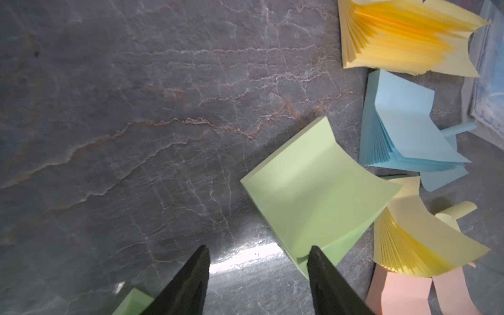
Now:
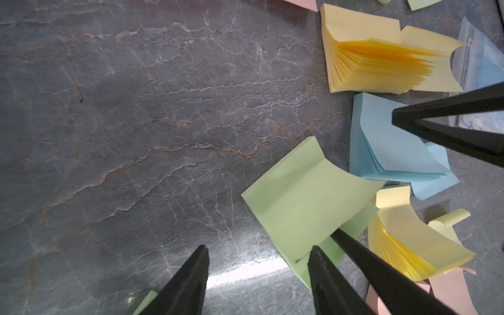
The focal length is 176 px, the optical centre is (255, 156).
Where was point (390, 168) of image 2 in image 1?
[408, 155]
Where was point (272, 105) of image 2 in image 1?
[278, 78]
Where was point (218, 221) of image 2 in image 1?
[213, 210]
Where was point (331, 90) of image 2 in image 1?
[345, 65]
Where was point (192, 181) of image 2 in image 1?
[182, 163]
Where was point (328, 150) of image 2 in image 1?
[338, 134]
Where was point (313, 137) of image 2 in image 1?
[325, 118]
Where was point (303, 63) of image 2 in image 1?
[315, 30]
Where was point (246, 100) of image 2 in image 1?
[248, 69]
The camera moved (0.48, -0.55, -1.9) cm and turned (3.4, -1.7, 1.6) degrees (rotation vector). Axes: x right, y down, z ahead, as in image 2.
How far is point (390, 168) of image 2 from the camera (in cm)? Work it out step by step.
In image 1: (408, 155)
Lens distortion: small
Without the rotation = (408, 155) rotated by (-3.4, 1.7, -1.6) degrees = (418, 161)
Shift in x = 418 − 390 = 28 px
Pixels from centre = 418 − 255 = 163 px
Depth = (focal length × move right − pixels from centre × move ahead) / shift = (176 × 0.48 − 163 × (-1.9)) / 28 = (84.48 − (-309.7)) / 28 = 394.18 / 28 = 14.1 cm
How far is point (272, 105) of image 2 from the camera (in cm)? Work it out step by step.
In image 1: (278, 78)
Lens distortion: small
Without the rotation = (278, 78) rotated by (-3.4, 1.7, -1.6) degrees = (281, 89)
Shift in y = 89 − 105 = -16 px
Pixels from centre = 89 − 156 = -67 px
Depth = (focal length × move down − pixels from centre × move ahead) / shift = (176 × (-0.55) − (-67) × (-1.9)) / (-16) = (-96.8 − 127.3) / (-16) = -224.1 / (-16) = 14.0 cm
